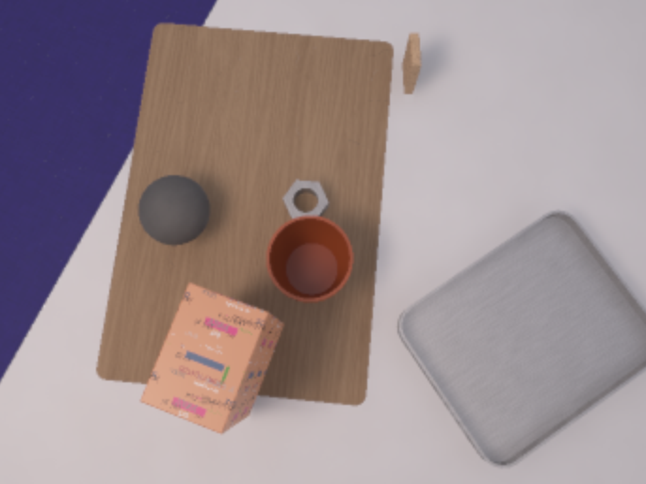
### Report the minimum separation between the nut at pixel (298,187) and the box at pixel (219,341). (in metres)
0.095 metres

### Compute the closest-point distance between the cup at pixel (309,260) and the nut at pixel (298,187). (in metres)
0.013 metres

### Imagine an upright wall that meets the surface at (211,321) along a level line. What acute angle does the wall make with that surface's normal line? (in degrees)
0 degrees

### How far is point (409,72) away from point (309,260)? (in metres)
0.206 metres

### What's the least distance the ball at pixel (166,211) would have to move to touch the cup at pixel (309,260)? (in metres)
0.071 metres

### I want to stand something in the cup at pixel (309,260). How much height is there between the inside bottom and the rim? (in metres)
0.071 metres

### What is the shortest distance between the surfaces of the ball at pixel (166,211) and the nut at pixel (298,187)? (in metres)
0.070 metres

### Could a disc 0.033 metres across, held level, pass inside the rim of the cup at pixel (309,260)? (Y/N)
Y

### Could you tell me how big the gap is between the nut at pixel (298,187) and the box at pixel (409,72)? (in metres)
0.132 metres

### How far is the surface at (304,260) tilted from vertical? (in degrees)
89 degrees

